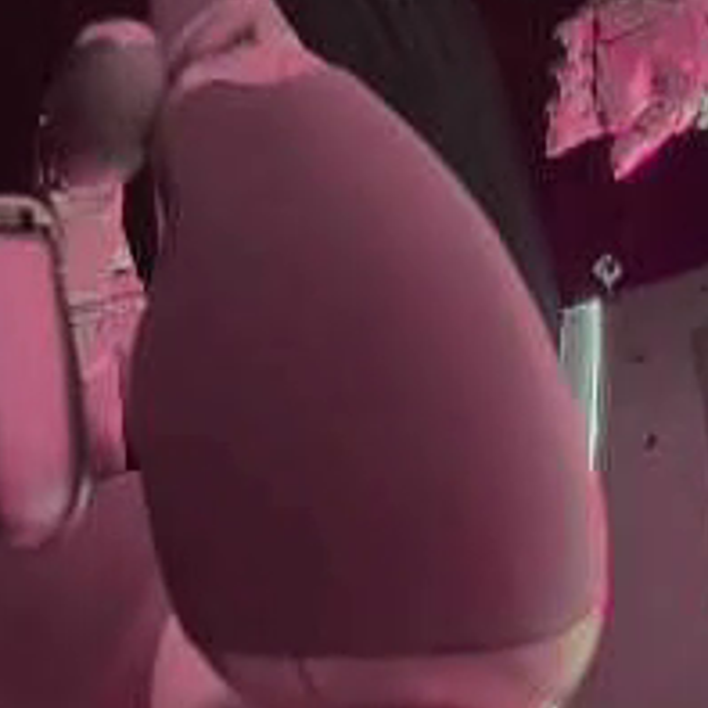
Tell me how far into the scene the spot at x=627, y=354 sits, measured from the camera. Tell me briefly. Answer: Estimated at 2.43 m.
The spot at x=605, y=447 — depth? Answer in a sentence. Answer: It's about 2.07 m away.
From where this photo was taken, how far away is the spot at x=601, y=224? Tell me briefly. Answer: About 2.79 m.
Determine the distance from the spot at x=605, y=447 to the spot at x=627, y=354. Tell me briefly. Answer: Somewhere around 0.57 m.
Work out how far the spot at x=609, y=314 is from the camera's viewpoint. Answer in a sentence. Answer: It's about 2.75 m away.
how far the spot at x=609, y=314 from the spot at x=601, y=224
Answer in a sentence. Answer: They're about 0.42 m apart.
